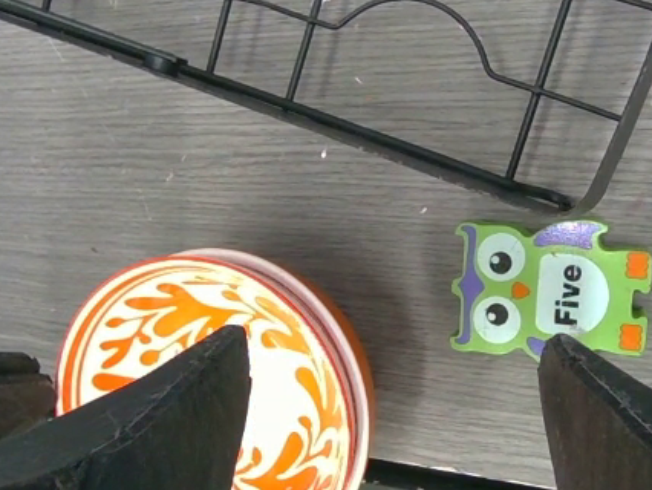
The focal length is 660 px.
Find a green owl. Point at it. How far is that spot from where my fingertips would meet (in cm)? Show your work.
Where the fingertips would meet: pixel (393, 349), depth ≈ 14.9 cm
Green owl: pixel (542, 284), depth ≈ 23.6 cm
Ahead = object depth − fingertip depth = 23.6 − 14.9 = 8.7 cm
Right of the fingertips ≈ 5.1 cm
Down from the fingertips ≈ -1.3 cm
Distance = √(ahead² + right² + down²) = √(8.7² + 5.1² + (-1.3)²) = 10.2 cm
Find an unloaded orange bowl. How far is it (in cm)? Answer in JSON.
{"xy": [196, 291], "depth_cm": 24.1}
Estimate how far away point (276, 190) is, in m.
0.29
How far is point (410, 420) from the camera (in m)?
0.28
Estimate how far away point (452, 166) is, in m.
0.26
